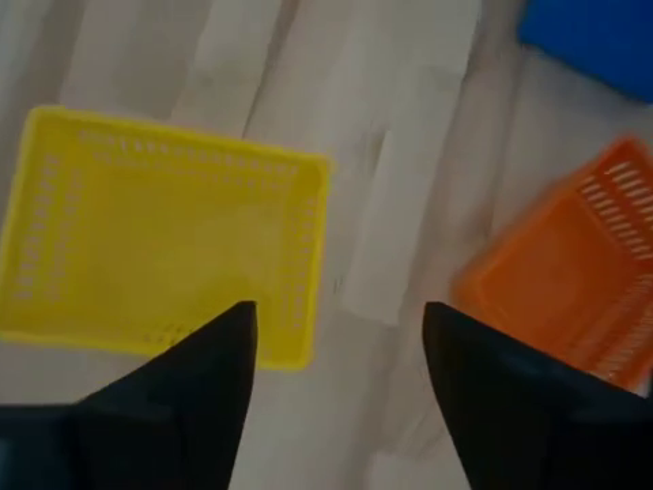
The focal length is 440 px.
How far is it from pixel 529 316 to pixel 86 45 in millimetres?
350

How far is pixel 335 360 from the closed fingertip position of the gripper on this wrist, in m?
0.182

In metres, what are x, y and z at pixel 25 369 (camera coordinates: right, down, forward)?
(-0.173, 0.072, 0.243)

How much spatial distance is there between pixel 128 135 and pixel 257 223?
0.093 m

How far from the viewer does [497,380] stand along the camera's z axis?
0.075 m

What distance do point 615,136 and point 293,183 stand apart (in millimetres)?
267

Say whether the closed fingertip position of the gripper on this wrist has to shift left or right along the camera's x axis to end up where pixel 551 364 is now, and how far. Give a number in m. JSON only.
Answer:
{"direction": "right", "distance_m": 0.032}

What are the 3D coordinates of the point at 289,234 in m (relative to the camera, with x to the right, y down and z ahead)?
(-0.025, -0.007, 0.285)

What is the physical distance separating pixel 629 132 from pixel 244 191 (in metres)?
0.308

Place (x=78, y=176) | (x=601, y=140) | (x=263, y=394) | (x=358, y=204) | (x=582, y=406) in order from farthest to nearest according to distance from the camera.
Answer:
(x=601, y=140), (x=358, y=204), (x=263, y=394), (x=78, y=176), (x=582, y=406)

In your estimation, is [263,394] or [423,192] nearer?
[263,394]

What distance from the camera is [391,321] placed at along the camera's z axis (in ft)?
0.969

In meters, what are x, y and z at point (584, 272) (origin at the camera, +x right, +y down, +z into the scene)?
(0.191, 0.021, 0.333)

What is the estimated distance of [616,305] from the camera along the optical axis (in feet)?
1.086

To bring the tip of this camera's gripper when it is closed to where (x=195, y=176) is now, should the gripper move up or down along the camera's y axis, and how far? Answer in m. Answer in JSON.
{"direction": "up", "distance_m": 0.063}

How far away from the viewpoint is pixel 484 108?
0.331 metres

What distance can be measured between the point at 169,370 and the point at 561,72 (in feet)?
1.257

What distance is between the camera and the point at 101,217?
0.260m

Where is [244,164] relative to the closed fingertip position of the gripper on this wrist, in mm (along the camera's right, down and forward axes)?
(-53, -67, 143)

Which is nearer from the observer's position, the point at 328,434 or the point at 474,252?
the point at 328,434

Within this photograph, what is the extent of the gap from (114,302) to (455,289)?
0.221 meters

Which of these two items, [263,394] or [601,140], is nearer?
[263,394]

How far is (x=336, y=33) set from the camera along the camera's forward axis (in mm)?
312

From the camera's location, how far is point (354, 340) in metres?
0.288

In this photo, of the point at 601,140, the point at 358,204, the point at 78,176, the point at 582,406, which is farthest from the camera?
the point at 601,140

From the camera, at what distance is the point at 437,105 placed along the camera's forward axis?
32.3cm

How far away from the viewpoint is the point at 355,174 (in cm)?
30.2
